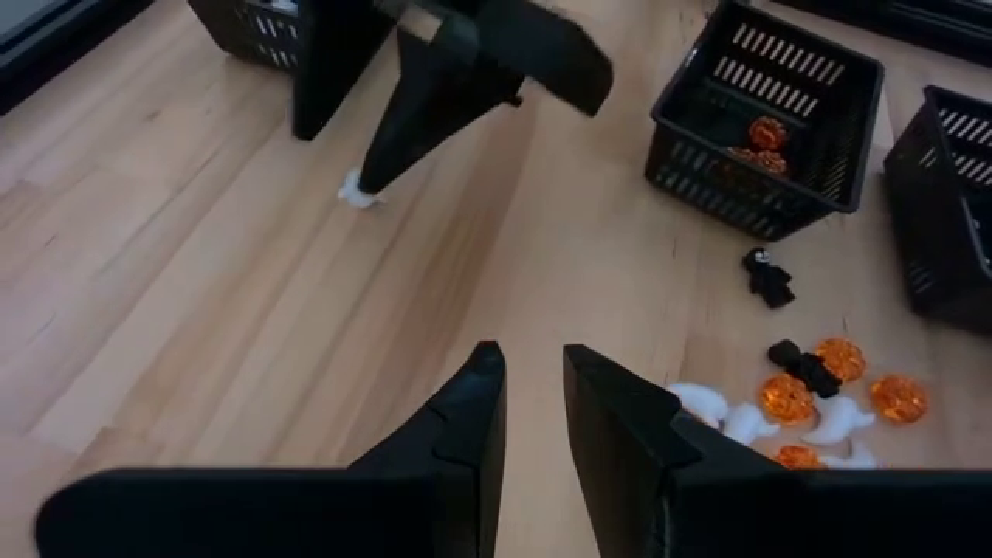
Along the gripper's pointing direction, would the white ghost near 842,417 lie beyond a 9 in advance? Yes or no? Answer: No
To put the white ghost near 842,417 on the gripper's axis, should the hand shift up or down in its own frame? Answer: Down
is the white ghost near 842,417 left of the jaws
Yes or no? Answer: No
